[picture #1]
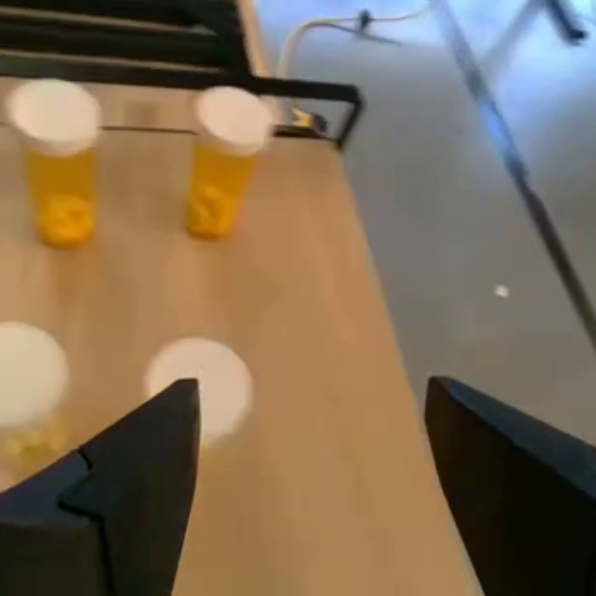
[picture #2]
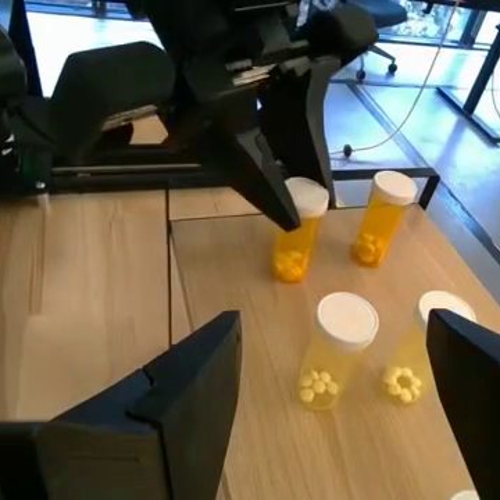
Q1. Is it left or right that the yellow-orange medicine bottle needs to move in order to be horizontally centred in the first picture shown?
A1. Right

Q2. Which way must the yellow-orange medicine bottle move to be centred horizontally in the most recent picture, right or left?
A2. Left

